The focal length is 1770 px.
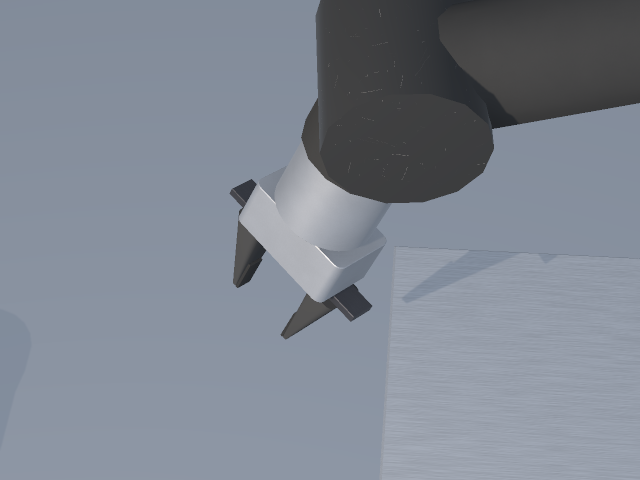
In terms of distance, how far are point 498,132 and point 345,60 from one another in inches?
55.56

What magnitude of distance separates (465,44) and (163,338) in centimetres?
126.3

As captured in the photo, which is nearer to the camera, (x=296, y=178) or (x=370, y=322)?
(x=296, y=178)

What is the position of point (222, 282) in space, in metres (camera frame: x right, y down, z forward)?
(-0.129, 0.056, 2.334)

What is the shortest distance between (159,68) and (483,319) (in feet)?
4.01

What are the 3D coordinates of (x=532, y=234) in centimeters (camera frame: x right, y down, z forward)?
(28.5, -0.7, 237.2)

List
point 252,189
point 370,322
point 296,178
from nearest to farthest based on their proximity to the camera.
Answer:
1. point 296,178
2. point 252,189
3. point 370,322

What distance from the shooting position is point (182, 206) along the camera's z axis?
2411 mm

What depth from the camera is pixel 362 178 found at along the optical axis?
43.91 inches

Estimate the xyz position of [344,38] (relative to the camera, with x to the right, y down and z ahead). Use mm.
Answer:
(15, -125, 1099)

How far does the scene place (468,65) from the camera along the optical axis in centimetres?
107.7

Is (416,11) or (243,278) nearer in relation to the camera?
(416,11)

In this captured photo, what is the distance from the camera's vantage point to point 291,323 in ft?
4.17

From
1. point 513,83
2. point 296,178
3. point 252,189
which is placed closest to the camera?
point 513,83

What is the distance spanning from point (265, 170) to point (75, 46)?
369mm

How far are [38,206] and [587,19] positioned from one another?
4.798 ft

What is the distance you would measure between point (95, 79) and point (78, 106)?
0.06 meters

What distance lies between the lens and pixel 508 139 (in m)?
2.47

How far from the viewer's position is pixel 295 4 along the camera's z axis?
263.4 cm

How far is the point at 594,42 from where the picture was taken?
105.8cm

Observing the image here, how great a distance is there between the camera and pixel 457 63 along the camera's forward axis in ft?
3.54

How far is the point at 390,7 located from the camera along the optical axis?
43.09 inches

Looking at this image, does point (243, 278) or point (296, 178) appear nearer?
point (296, 178)
